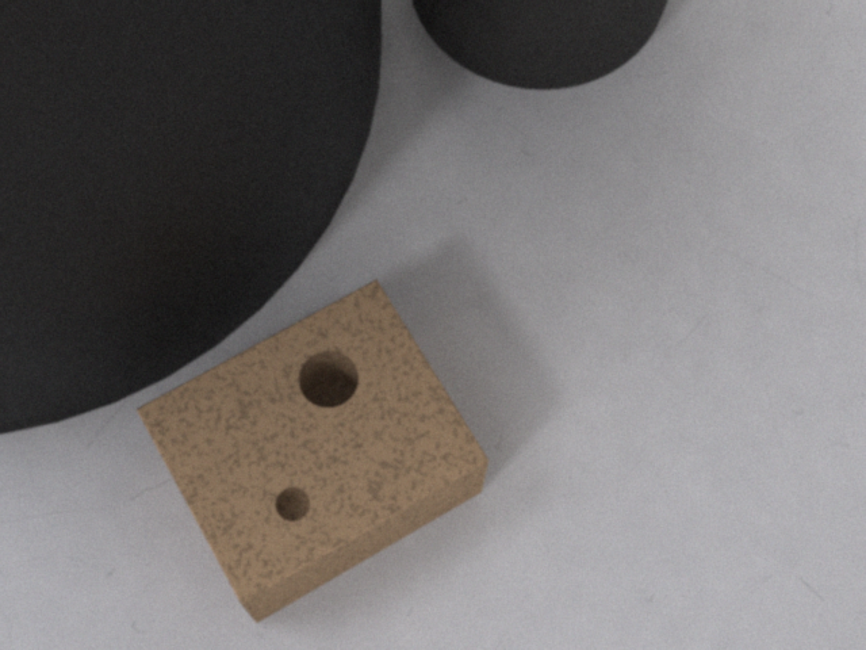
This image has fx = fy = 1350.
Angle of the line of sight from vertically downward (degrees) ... 20 deg
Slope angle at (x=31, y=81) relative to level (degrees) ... 90 deg
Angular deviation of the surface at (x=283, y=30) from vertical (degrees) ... 0 deg
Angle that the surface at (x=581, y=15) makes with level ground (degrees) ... 88 deg
